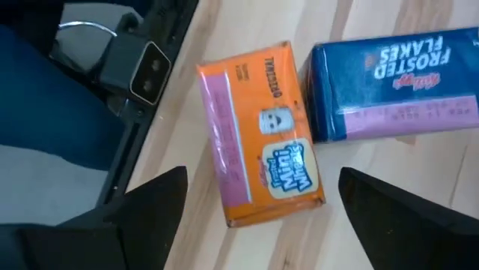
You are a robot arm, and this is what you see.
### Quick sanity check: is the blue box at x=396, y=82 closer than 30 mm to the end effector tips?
no

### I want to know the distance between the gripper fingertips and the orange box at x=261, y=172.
approximately 1.4 cm

